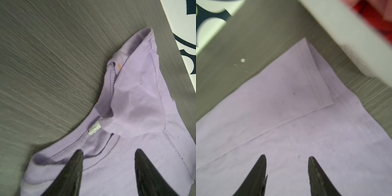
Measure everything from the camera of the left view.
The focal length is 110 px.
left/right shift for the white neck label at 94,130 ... left by 2.1 centimetres
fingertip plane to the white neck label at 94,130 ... 7.6 centimetres
